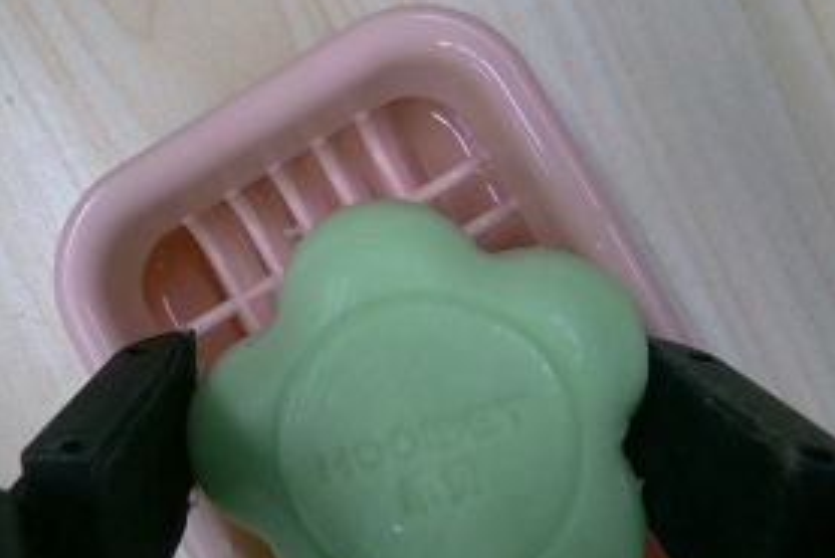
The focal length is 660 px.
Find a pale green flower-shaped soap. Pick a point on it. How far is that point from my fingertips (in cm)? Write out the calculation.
Where the fingertips would meet: at (394, 363), depth: about 11.2 cm
Pale green flower-shaped soap: at (408, 423), depth: about 6.8 cm
Ahead = object depth - fingertip depth = 6.8 - 11.2 = -4.4 cm
Right of the fingertips: about -0.2 cm
Down from the fingertips: about 0.4 cm
Total distance = sqrt(ahead^2 + right^2 + down^2) = sqrt((-4.4)^2 + (-0.2)^2 + 0.4^2) = 4.4 cm
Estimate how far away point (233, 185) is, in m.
0.113
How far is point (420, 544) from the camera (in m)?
0.068
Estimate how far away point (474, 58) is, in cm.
10.2
